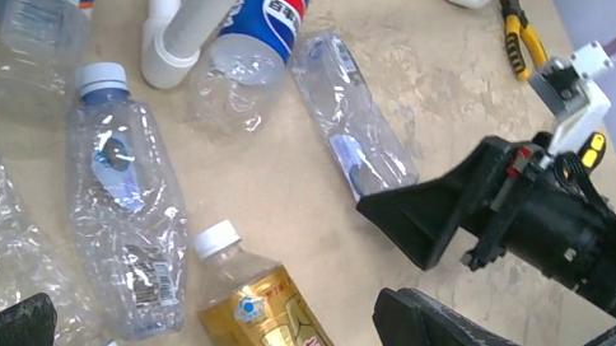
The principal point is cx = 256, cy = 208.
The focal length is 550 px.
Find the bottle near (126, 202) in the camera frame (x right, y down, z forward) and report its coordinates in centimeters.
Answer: (-8.4, -0.4, 35.4)
